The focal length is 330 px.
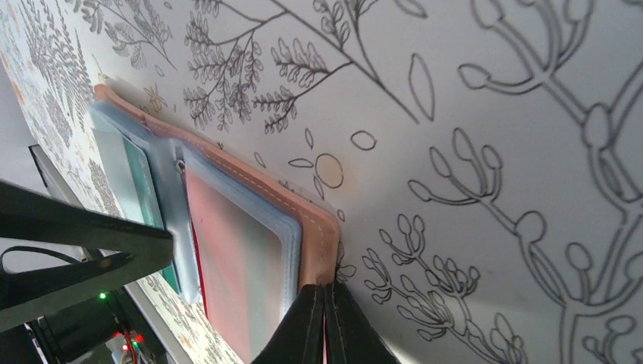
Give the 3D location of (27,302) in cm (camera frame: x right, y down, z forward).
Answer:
(-10.7, 4.3, 11.7)

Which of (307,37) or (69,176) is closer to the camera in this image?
(307,37)

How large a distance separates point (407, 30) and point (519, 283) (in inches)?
1.90

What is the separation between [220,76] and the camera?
97 mm

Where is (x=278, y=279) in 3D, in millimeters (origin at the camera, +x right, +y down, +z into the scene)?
(-13, 29, 99)

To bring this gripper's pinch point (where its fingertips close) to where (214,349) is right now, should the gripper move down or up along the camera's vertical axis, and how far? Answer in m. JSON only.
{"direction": "down", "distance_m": 0.072}

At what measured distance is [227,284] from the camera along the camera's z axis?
0.129 m

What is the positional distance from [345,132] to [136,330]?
0.386 meters

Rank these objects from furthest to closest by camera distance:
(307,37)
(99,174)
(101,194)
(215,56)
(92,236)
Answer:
(101,194) → (99,174) → (92,236) → (215,56) → (307,37)

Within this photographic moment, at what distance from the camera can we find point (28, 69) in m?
0.299

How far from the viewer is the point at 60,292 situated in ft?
0.398

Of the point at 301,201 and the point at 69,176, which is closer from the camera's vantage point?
the point at 301,201

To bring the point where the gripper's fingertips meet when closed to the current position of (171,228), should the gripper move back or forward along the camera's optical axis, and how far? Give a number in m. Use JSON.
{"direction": "forward", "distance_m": 0.050}

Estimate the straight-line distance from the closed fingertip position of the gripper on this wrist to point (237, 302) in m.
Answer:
0.050

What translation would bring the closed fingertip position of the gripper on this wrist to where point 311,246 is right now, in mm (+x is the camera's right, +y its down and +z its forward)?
(-5, -17, -6)

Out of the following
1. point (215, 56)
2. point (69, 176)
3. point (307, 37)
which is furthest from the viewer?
point (69, 176)

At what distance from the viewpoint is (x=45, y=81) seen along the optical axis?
0.268 metres

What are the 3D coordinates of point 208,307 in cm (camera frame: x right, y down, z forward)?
(-5.4, 5.8, 15.4)

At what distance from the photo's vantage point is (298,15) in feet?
0.228

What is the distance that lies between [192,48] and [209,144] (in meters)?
0.032

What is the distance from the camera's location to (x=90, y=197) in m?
0.317

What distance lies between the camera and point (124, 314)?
35.0cm

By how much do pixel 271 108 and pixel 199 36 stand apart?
0.036 metres

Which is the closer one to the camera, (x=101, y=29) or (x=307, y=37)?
(x=307, y=37)

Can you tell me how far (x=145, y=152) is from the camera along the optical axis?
0.429 feet

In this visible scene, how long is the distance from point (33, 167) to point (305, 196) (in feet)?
2.067
